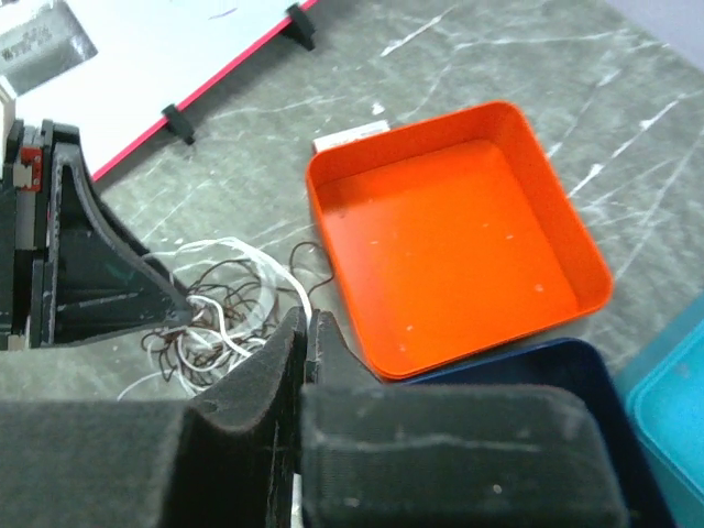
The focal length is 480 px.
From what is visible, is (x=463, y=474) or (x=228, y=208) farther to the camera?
(x=228, y=208)

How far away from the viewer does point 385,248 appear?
408 mm

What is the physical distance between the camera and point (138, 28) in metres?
0.395

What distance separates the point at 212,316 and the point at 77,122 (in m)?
0.203

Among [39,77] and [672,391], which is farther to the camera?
[672,391]

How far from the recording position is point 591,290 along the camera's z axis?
0.369m

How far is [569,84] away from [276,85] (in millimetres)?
285

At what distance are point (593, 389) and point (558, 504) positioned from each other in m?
0.353

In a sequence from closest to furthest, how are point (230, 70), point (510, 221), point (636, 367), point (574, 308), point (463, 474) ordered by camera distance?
point (463, 474)
point (636, 367)
point (574, 308)
point (510, 221)
point (230, 70)

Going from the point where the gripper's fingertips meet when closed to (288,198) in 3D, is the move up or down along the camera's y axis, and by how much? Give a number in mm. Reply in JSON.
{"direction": "up", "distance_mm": 76}

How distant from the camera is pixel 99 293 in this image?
0.798 ft

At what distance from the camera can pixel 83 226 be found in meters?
0.224

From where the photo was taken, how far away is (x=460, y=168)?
1.422 ft

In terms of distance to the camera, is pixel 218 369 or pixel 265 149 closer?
pixel 218 369

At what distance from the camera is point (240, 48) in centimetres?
43.2

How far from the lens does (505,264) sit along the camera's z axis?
405 mm

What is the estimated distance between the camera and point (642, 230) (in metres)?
0.420

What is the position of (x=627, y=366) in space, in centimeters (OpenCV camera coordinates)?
(21.3, 8.0, 37.8)

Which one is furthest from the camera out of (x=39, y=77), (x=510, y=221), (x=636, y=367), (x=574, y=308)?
(x=510, y=221)

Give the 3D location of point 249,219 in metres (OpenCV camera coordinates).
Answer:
(-0.091, -0.039, 0.417)

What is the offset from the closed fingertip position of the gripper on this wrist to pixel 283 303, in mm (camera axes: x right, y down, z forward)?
(-45, 14, 244)

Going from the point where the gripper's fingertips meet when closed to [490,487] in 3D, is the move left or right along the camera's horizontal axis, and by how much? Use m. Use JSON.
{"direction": "right", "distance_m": 0.021}

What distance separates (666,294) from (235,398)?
427mm

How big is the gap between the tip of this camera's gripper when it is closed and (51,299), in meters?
0.147

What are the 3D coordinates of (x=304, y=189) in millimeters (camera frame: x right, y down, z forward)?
(-44, -67, 427)

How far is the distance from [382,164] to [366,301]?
0.126 m

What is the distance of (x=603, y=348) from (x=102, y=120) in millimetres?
457
